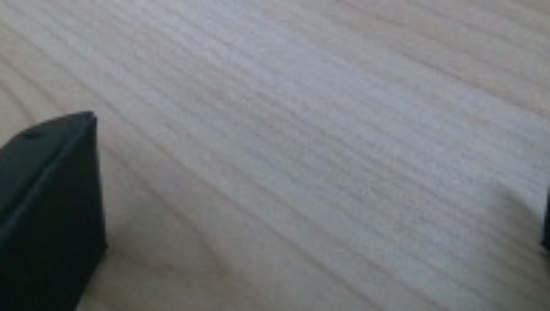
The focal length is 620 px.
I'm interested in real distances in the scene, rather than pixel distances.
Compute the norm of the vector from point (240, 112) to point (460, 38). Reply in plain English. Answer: It's about 4.7 centimeters.
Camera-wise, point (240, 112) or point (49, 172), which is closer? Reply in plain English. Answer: Point (49, 172) is in front.
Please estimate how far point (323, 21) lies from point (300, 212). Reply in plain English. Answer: About 4.1 centimeters, straight-line.
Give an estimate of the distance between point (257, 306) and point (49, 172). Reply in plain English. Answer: Best guess: 4.3 centimeters.
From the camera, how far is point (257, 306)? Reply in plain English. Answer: Roughly 10.1 centimeters.
